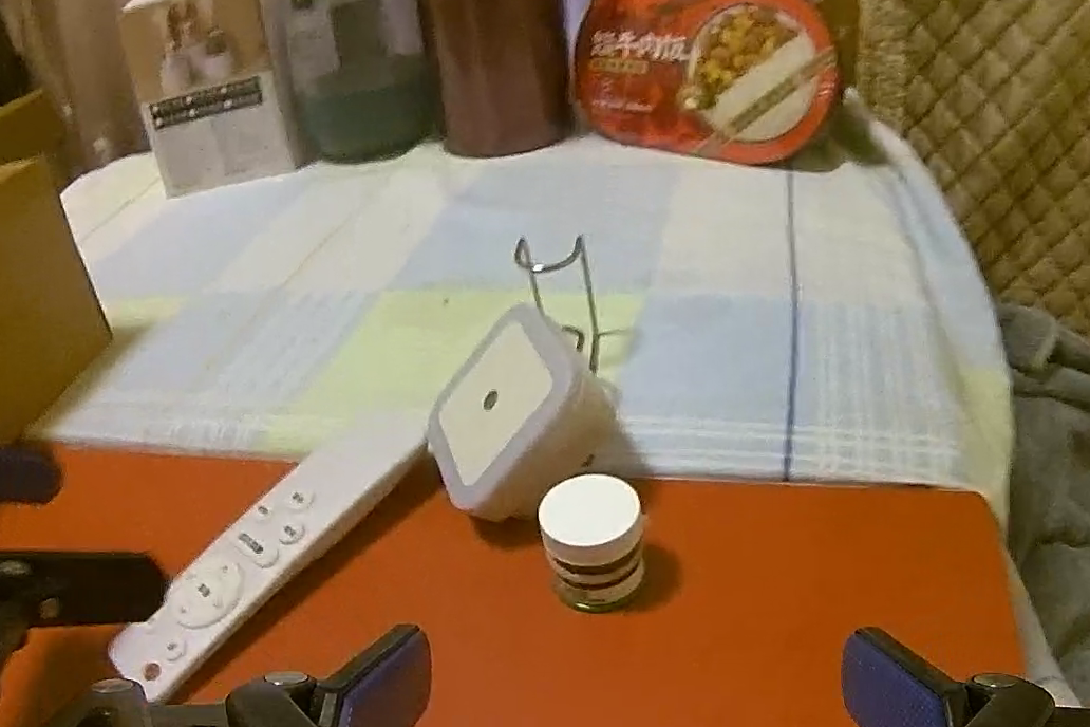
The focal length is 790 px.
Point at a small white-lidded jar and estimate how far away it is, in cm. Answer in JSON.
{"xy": [587, 517], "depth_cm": 23.6}
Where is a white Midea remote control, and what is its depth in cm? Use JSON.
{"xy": [323, 498], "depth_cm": 27.1}
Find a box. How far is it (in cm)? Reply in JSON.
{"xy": [206, 35], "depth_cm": 49.3}
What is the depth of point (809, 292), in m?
0.382
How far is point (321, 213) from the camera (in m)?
0.509
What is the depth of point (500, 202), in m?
0.490
